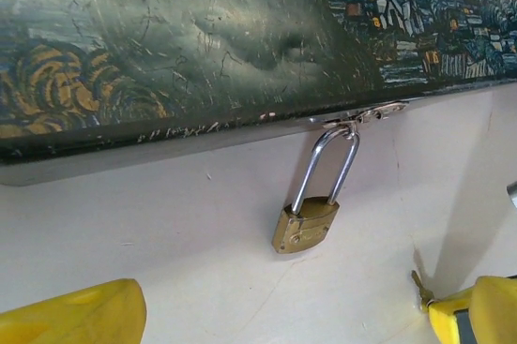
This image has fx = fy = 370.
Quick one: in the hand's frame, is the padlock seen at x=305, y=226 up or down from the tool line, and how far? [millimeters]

In the tool frame, the vertical correction needed to align with the padlock seen at x=305, y=226 is 34 mm down.

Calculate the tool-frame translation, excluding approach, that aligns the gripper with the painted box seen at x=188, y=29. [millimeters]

It's 28 mm to the left and 61 mm up.

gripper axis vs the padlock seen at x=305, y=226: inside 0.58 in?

No

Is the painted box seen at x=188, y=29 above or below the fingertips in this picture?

In the picture, the painted box seen at x=188, y=29 is above the fingertips.

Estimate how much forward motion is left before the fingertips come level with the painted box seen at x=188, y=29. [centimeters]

2.2 cm ahead.

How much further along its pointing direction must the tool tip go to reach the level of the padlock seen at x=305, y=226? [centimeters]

I'd say 7.3 cm.

